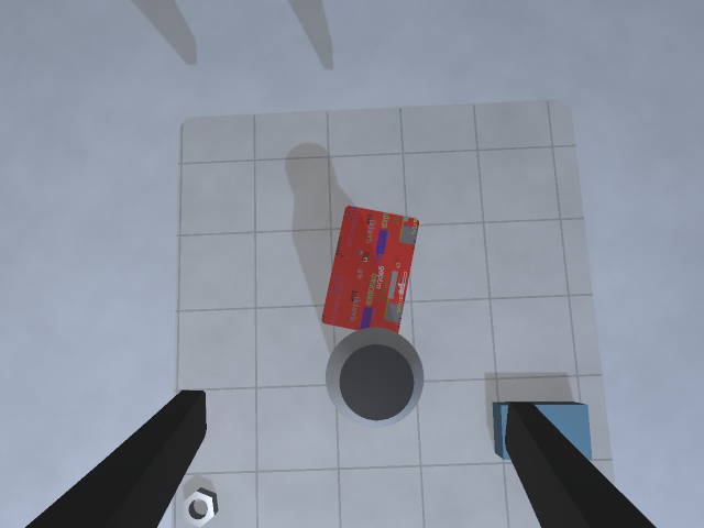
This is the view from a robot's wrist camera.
left or right of the jaws: the surface at 332,443
left
What's the distance between the gripper's fingertips and the block seen at 559,414?
23.6 centimetres
Move the jaws to point at the nut seen at 193,514: how far each way?
left by 10.8 centimetres; down by 16.2 centimetres
Side of the surface at 332,218 with respect to the end effector: left or right?
left
